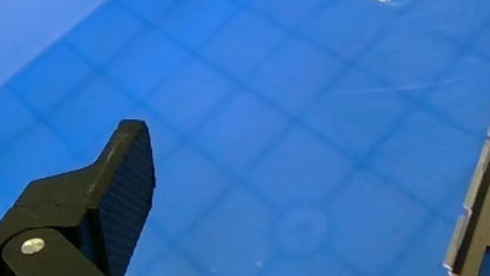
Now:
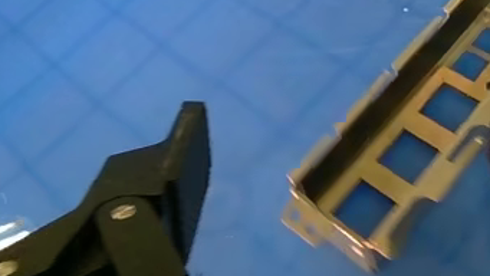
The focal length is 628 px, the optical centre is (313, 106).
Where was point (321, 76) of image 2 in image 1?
[392, 112]
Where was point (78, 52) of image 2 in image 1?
[161, 91]
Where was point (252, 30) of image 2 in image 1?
[323, 70]
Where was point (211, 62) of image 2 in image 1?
[288, 100]
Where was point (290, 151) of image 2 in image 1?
[369, 181]
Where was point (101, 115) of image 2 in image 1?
[188, 150]
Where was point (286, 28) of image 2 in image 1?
[356, 67]
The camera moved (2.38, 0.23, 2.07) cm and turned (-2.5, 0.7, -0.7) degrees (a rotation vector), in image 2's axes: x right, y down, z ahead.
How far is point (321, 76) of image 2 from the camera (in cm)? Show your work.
Match in image 1: (392, 112)
Lens distortion: small
With the camera's turn undone = (392, 112) rotated by (2.5, -0.7, 0.7) degrees = (384, 86)
Disparity in x = 384 - 321 = 63 px
Pixels from centre = 384 - 313 = 71 px
Depth = (focal length × move right - pixels from centre × move ahead) / disparity = (628 × 2.38 - 71 × 2.07) / 63 = (1494.64 - 146.97) / 63 = 1347.67 / 63 = 21.4 cm
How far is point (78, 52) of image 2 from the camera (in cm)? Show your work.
Match in image 1: (161, 91)
Lens distortion: small
With the camera's turn undone = (161, 91) rotated by (2.5, -0.7, 0.7) degrees = (153, 62)
Disparity in x = 153 - 78 = 75 px
Pixels from centre = 153 - 313 = -160 px
Depth = (focal length × move right - pixels from centre × move ahead) / disparity = (628 × 2.38 - (-160) × 2.07) / 75 = (1494.64 - (-331.2)) / 75 = 1825.84 / 75 = 24.3 cm
